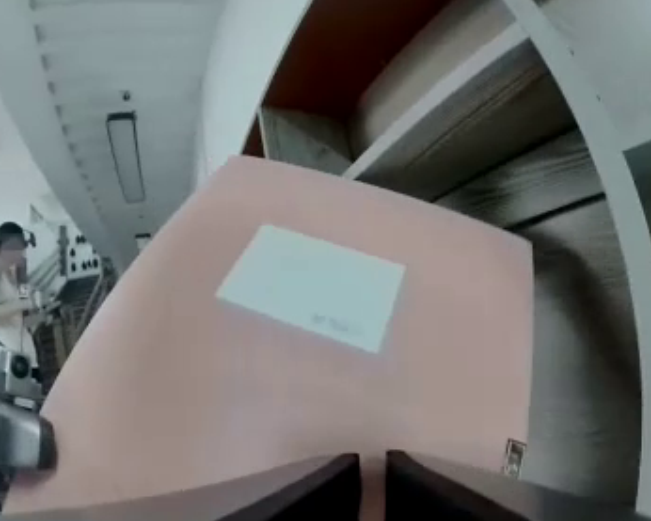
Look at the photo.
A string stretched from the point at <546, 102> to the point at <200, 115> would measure 247.6 centimeters.
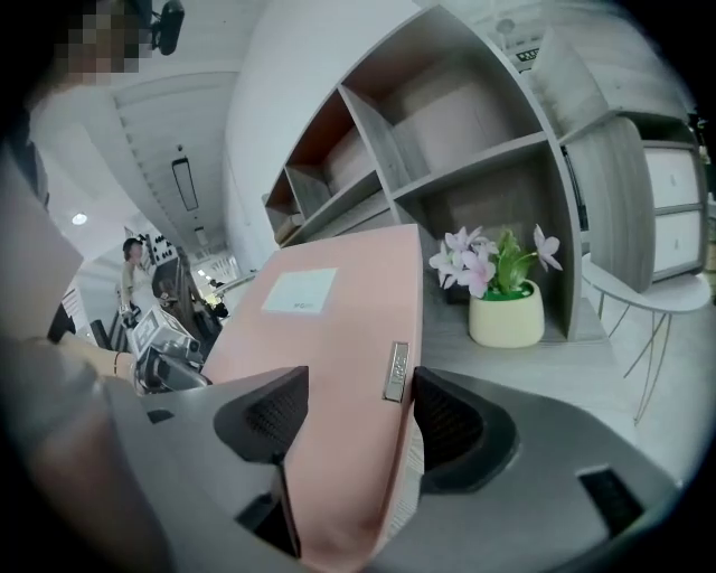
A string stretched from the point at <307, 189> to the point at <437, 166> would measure 39.8 centimeters.
